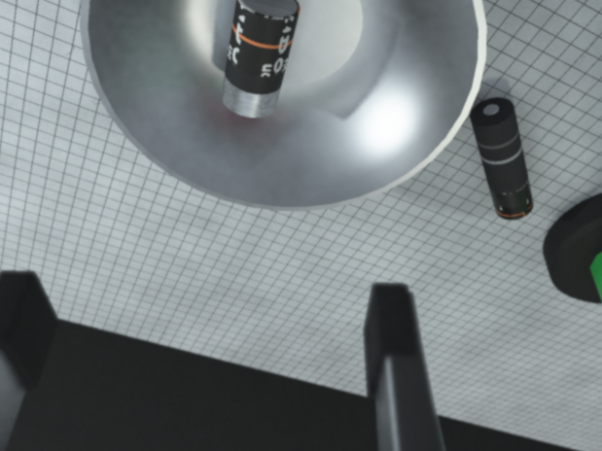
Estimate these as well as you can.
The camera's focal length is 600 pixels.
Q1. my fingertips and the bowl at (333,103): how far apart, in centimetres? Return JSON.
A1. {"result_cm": 19.9}

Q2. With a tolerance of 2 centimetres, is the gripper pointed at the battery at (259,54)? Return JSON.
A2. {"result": false}

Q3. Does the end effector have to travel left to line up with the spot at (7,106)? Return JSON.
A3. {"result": true}

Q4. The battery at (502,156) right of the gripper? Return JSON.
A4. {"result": true}

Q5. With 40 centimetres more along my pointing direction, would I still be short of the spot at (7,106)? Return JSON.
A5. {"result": false}

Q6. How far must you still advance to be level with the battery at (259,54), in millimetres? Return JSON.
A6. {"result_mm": 154}

